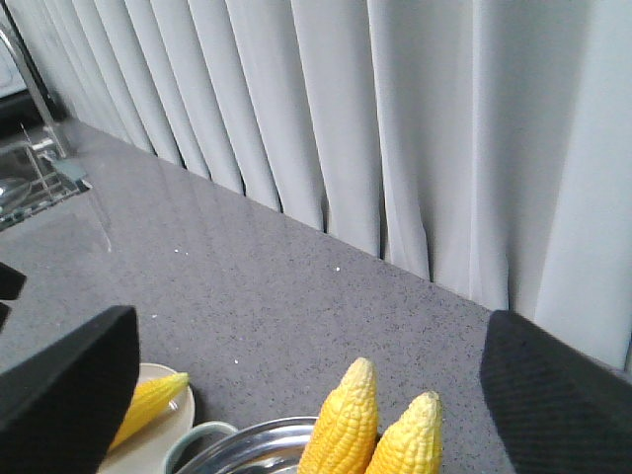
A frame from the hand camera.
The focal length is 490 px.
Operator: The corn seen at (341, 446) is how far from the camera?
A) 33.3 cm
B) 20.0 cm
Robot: A
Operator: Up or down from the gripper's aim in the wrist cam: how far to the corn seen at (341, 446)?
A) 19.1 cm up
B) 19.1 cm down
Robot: B
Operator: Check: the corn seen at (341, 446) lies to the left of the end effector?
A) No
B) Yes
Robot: A
